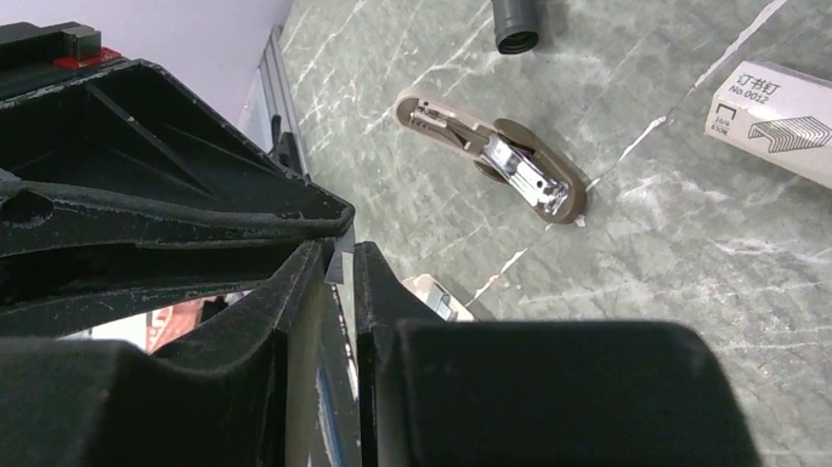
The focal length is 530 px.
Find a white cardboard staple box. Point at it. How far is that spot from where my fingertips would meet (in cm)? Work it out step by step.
Where the fingertips would meet: pixel (340, 250), depth ≈ 14.9 cm
White cardboard staple box: pixel (785, 114), depth ≈ 16.8 cm
Ahead = object depth − fingertip depth = 16.8 − 14.9 = 1.9 cm
Right of the fingertips ≈ 14.3 cm
Down from the fingertips ≈ -4.1 cm
Straight-line distance = √(ahead² + right² + down²) = √(1.9² + 14.3² + (-4.1)²) = 15.0 cm
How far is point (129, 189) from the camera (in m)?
0.13
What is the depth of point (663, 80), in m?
0.23
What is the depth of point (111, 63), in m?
0.15
